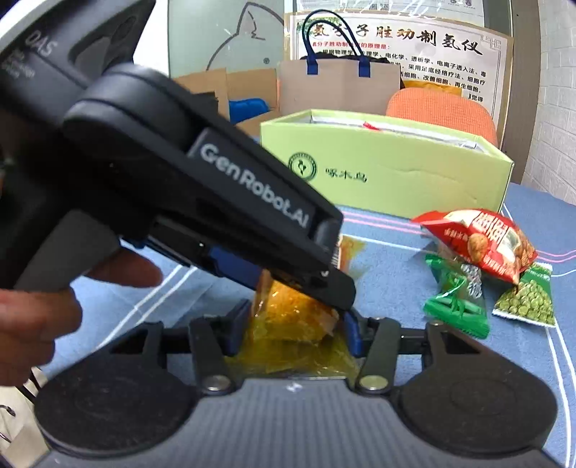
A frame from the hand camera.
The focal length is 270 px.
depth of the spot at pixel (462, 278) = 6.2 inches
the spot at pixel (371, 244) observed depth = 9.6 inches
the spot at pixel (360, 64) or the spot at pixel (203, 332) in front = the spot at pixel (203, 332)
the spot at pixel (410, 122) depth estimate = 14.2 inches
